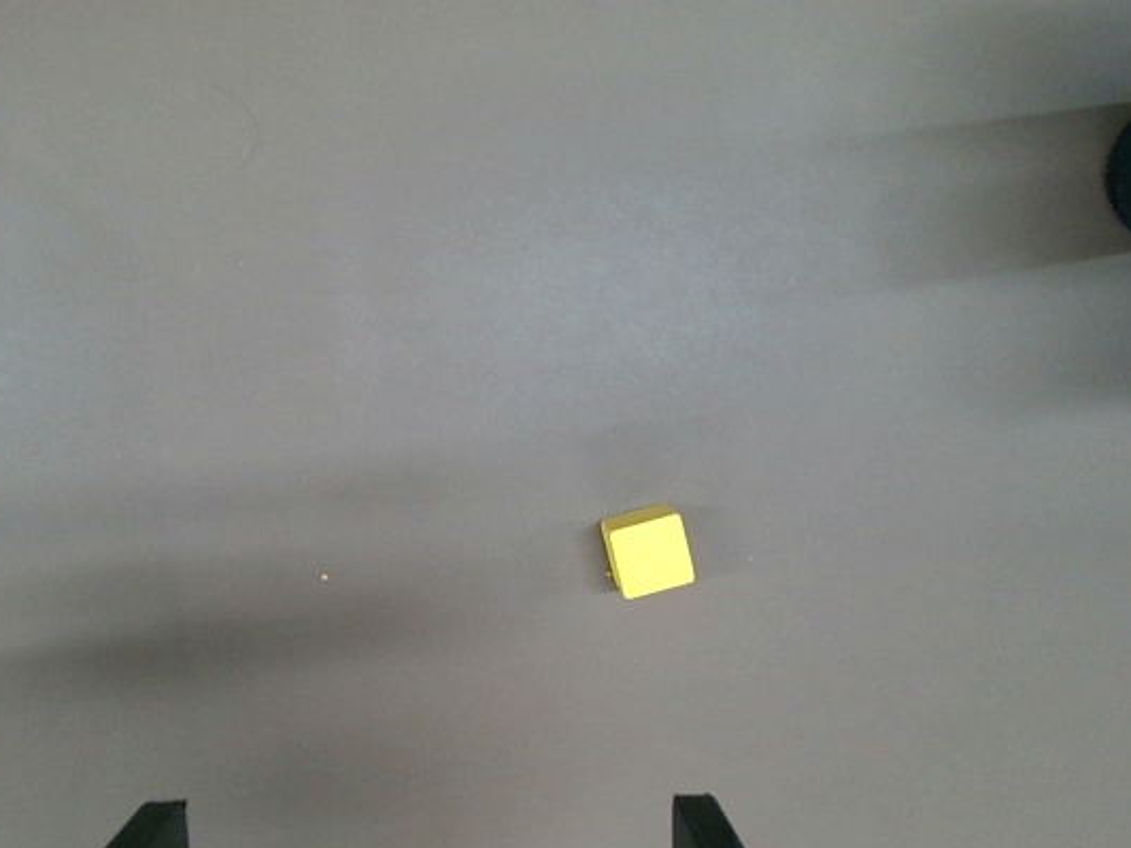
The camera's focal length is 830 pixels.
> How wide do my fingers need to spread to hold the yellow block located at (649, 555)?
Roughly 0.055 metres.
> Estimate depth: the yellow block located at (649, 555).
It's roughly 0.554 metres from the lens.
